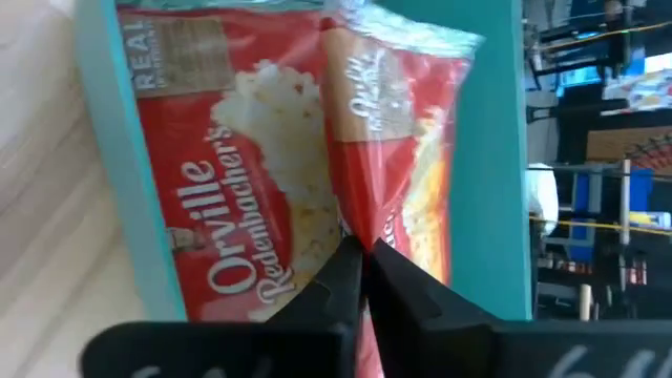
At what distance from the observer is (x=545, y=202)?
1917 mm

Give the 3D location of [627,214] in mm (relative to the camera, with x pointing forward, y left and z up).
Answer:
(2114, -1845, -149)

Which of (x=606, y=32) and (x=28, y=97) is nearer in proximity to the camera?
(x=28, y=97)

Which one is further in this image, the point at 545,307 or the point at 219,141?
the point at 545,307

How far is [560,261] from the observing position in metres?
2.410

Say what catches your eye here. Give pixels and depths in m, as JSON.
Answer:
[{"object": "popcorn bag", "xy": [394, 158], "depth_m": 0.108}]

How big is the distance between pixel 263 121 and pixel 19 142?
9.1 cm

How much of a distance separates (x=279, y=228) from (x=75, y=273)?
0.091 meters

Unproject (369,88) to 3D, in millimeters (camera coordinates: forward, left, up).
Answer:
(102, -10, 31)

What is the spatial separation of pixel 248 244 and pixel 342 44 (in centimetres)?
6.9

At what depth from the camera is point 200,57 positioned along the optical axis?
110mm

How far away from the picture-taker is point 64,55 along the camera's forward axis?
132 mm

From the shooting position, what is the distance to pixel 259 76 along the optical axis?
0.374ft

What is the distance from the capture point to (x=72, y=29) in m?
0.133

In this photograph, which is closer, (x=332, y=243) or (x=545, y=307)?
(x=332, y=243)

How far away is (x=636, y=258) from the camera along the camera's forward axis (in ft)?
6.658

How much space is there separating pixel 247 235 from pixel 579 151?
4.114 meters

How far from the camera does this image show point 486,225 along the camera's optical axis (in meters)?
0.196
